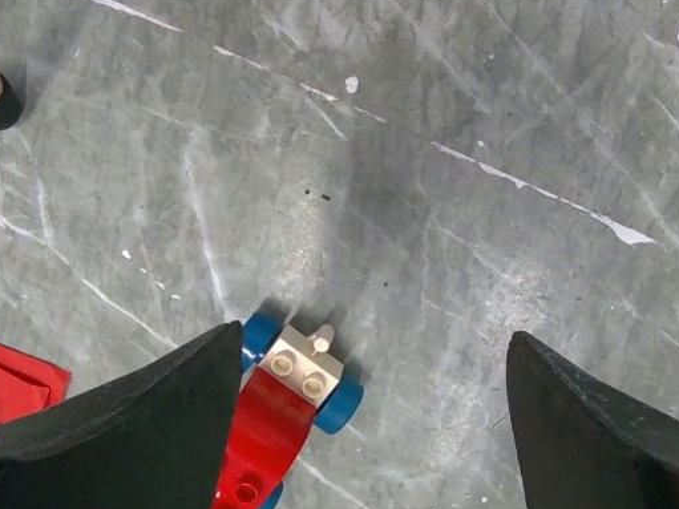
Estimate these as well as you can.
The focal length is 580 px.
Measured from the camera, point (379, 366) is 0.271 m away.
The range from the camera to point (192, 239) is 0.269 m.
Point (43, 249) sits 0.277 m from the camera.
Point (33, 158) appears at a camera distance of 0.270 m.
